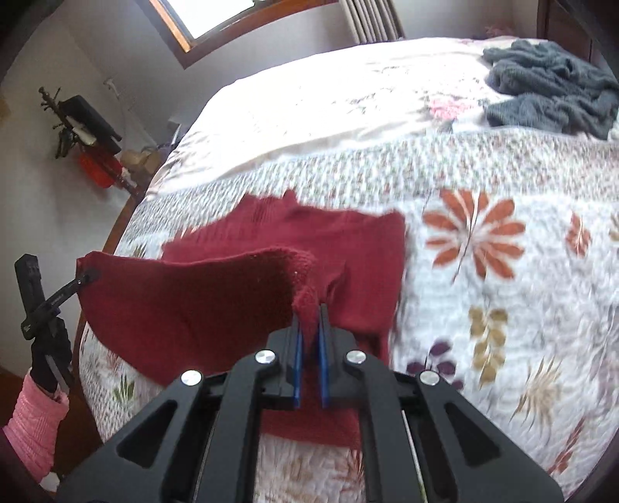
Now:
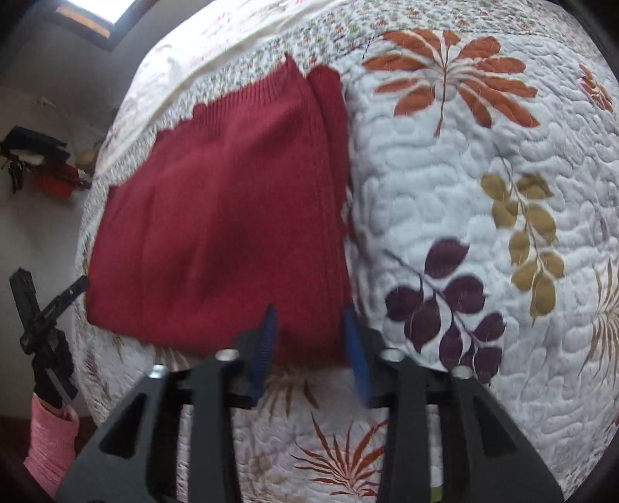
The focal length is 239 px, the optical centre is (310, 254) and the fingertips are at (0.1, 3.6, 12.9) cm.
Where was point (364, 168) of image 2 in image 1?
[409, 293]
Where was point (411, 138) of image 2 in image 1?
[438, 281]
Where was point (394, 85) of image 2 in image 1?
[437, 242]
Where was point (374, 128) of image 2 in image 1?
[420, 270]
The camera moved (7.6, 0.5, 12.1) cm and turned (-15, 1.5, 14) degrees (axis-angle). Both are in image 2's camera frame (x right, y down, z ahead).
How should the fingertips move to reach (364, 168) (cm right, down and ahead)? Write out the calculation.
In image 1: (409, 293)
Lens distortion: too large to triangulate
Depth by eye ≈ 15.3 cm
Right of the camera ≈ 3.7 cm
Down from the camera ≈ -5.9 cm
Offset = (right, down, depth) − fingertips = (3.7, -5.9, 15.3) − (0.1, 3.6, 12.9) = (3.6, -9.5, 2.4) cm
Between the fingers? no
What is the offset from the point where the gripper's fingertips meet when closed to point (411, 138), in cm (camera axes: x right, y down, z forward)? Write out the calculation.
In image 1: (438, 281)
Lens distortion: too large to triangulate
Depth by eye ≈ 13.5 cm
Right of the camera ≈ 6.7 cm
Down from the camera ≈ -7.7 cm
Offset = (right, down, depth) − fingertips = (6.7, -7.7, 13.5) − (0.1, 3.6, 12.9) = (6.6, -11.3, 0.6) cm
Between the fingers? no
